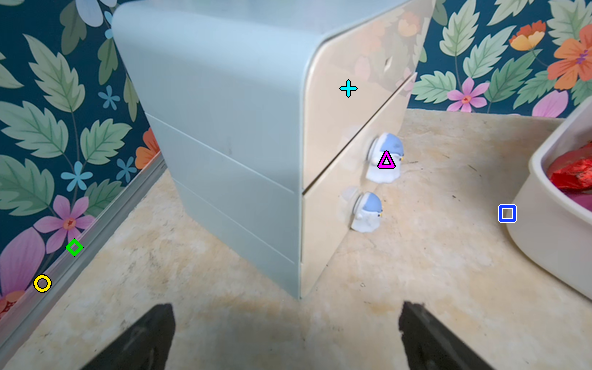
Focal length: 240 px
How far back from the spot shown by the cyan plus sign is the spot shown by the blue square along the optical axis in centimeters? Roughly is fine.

The gap is 12 cm.

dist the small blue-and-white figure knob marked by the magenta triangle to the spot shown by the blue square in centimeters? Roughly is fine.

The distance is about 15 cm.

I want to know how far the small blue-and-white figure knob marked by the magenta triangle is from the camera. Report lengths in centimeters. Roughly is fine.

Somewhere near 16 cm.

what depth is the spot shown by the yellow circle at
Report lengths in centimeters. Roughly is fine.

Depth: 24 cm.

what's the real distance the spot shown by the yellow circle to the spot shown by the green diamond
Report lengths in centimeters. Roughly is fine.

About 4 cm, straight-line.

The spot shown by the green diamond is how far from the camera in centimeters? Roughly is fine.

27 cm.

